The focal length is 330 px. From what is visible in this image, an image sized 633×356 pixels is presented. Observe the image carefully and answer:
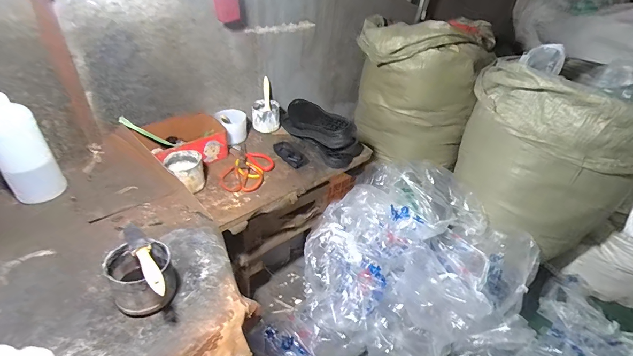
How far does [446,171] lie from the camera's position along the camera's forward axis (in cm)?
120.8

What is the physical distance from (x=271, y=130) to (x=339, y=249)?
438 millimetres

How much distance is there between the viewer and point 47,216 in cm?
70.7

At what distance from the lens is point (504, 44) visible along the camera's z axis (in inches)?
79.87

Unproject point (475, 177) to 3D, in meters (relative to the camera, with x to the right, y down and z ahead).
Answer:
(0.541, -0.001, 1.126)

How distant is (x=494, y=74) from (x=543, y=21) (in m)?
1.366

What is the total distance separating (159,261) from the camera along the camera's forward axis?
1.884ft

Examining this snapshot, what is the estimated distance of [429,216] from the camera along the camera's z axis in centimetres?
100.9

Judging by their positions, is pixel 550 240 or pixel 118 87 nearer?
pixel 118 87

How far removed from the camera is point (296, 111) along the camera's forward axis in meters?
1.088

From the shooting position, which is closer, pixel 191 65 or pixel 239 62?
pixel 191 65

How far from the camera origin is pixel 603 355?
106.0 cm

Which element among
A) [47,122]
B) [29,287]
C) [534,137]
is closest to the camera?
[29,287]

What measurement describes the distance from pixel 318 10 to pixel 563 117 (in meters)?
0.742

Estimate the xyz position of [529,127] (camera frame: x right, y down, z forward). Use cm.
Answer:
(57.1, -13.6, 88.5)

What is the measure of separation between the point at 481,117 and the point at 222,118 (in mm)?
796

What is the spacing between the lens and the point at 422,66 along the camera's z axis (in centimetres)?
96.4

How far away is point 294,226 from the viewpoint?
3.364ft

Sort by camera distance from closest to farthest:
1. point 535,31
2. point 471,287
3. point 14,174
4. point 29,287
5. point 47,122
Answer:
point 29,287 → point 14,174 → point 47,122 → point 471,287 → point 535,31

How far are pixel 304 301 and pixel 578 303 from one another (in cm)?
91.2

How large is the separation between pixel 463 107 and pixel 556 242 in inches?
20.92

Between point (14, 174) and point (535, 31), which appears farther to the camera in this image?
point (535, 31)

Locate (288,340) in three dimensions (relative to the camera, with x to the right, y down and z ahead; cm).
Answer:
(-7.4, 43.1, 87.5)
